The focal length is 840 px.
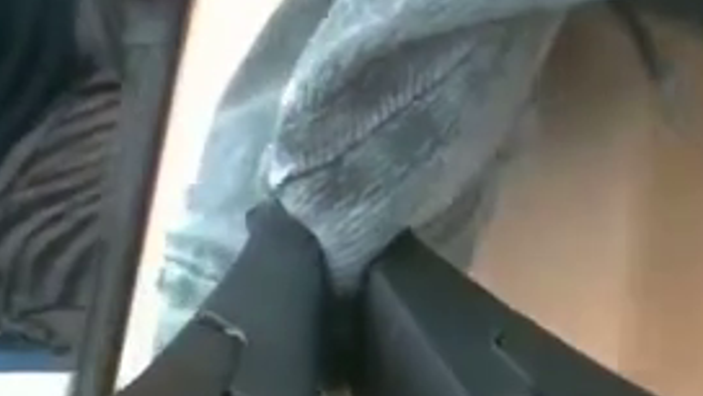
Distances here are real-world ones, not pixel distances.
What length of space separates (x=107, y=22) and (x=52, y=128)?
101mm

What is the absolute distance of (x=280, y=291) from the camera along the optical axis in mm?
78

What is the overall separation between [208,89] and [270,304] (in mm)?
247

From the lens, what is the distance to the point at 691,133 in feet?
0.65

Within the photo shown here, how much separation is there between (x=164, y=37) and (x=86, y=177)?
0.37 m

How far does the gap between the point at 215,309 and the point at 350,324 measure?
0.068 ft

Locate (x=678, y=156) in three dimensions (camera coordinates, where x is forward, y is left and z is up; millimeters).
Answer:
(200, -73, 10)

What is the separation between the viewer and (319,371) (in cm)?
6.9

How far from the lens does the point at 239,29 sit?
1.005 ft

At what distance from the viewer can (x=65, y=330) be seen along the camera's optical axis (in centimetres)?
70.0

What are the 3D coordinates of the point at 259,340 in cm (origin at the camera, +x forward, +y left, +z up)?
(6.9, 0.8, -1.1)

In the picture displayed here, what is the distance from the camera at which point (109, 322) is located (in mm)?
322

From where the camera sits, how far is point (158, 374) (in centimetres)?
6.3

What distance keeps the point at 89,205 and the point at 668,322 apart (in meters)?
0.55

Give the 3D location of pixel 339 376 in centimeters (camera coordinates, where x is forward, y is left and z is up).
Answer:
(9.3, 0.2, -1.9)

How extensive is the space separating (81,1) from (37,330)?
0.948ft

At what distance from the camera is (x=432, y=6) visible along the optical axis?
0.268 feet

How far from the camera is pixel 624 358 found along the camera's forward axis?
0.20 m
